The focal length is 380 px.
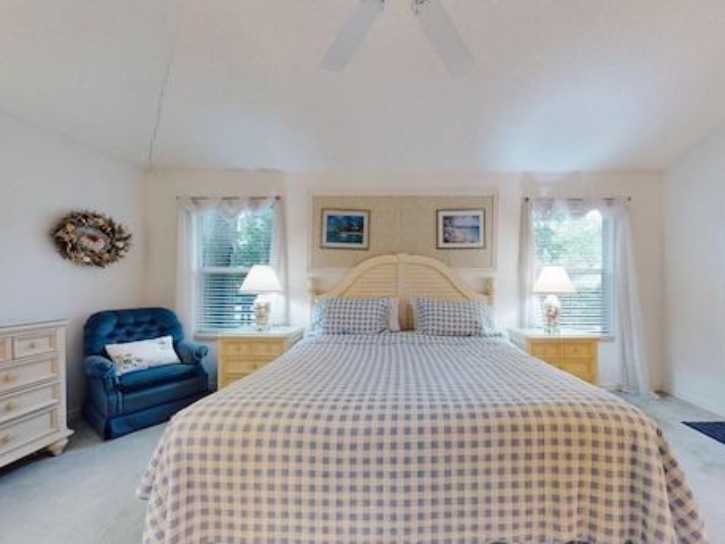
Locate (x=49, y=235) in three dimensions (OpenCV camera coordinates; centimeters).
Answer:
(-246, -28, 335)

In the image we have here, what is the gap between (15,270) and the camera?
306 centimetres

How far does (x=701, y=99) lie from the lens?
264 cm

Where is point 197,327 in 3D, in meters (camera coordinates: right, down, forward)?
(-1.67, 0.59, 4.15)

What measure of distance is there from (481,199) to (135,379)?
11.1 feet

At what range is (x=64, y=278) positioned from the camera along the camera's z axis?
3447 mm

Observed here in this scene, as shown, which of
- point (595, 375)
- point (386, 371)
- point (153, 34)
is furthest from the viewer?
point (595, 375)

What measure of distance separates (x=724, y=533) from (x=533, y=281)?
240cm

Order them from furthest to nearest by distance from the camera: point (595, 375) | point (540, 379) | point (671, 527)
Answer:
point (595, 375) > point (540, 379) > point (671, 527)

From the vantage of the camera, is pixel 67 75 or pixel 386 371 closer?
pixel 386 371

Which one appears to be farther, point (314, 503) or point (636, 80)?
point (636, 80)

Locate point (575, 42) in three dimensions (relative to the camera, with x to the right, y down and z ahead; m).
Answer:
(1.34, -1.43, 2.24)

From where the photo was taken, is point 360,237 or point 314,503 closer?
point 314,503

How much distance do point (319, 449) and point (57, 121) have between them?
11.1 ft

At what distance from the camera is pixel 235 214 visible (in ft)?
13.2

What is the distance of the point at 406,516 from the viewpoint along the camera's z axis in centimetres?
131

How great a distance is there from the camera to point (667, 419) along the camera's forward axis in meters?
2.82

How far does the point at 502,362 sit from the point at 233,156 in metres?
3.09

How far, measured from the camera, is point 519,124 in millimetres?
2994

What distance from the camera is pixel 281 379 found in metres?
1.84

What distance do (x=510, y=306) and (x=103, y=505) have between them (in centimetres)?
341

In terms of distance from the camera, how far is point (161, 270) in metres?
4.20

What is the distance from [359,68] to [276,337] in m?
2.22
